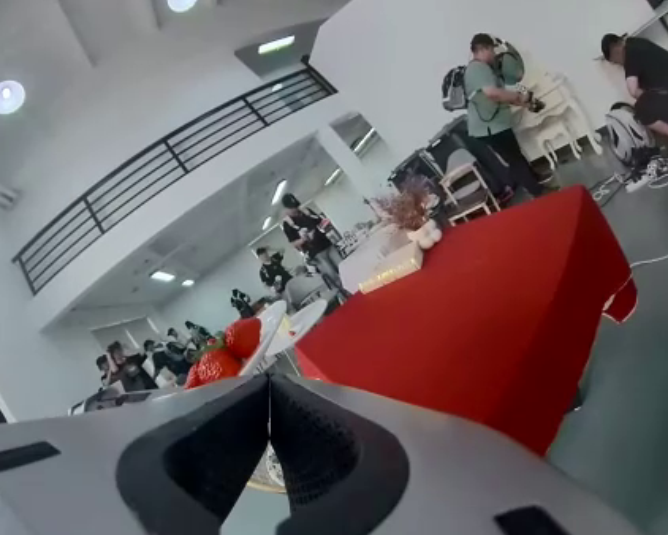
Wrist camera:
- measured depth of the surface at (426, 349): 0.42 meters
- measured depth of the red table at (480, 311): 0.41 meters
- measured depth of the strawberries at (236, 342): 0.18 meters
- measured depth of the surface at (375, 165): 6.79 meters
